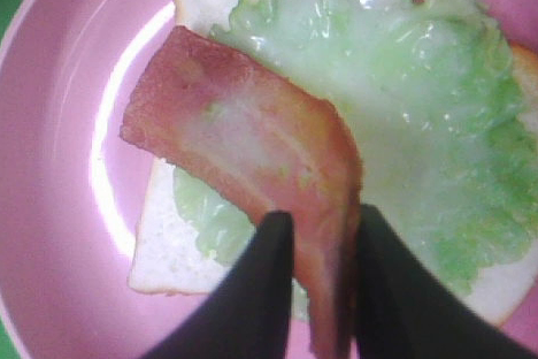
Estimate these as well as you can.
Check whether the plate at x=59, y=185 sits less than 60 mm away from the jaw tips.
no
